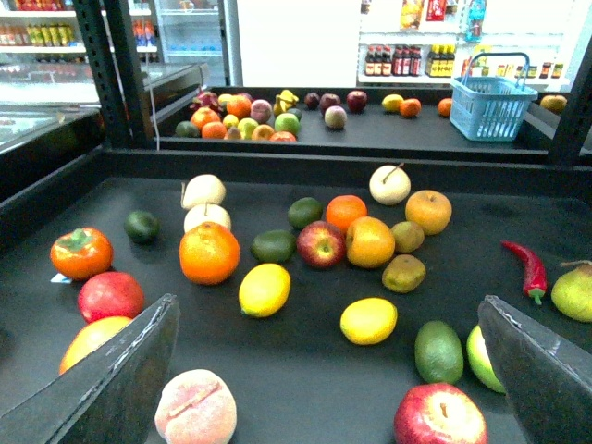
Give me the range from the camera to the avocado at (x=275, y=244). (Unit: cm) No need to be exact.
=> 68cm
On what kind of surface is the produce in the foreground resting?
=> A dark, flat surface.
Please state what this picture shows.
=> The picture shows assorted fruit and a red chili pepper spread across a dark display, with shelves of bottles in the background.
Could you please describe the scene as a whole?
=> Various fruits in red, orange, yellow, green and pale tones are scattered over a dark display area in what appears to be a shop. Behind them, a second display holds more fruit and a light blue basket. Shelves stocked with bottles stand further back, and gripper parts are visible at the lower left and right.
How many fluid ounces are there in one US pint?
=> There are 16 US fluid ounces in one US pint.
